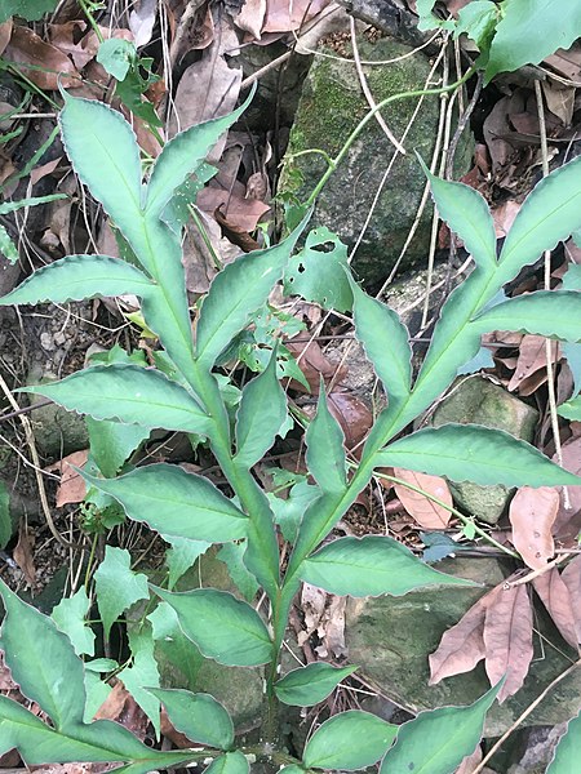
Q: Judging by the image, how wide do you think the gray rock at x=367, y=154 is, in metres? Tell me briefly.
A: roughly 0.144 metres
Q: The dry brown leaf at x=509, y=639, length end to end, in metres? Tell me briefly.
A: 0.083 metres end to end.
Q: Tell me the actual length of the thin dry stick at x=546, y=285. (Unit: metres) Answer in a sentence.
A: My estimate is 0.317 metres.
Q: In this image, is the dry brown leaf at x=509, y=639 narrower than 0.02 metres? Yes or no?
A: no
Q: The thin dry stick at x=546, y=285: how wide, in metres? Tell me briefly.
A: 0.004 metres or so.
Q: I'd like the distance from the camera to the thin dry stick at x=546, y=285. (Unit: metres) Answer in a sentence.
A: The camera is 0.828 metres from the thin dry stick at x=546, y=285.
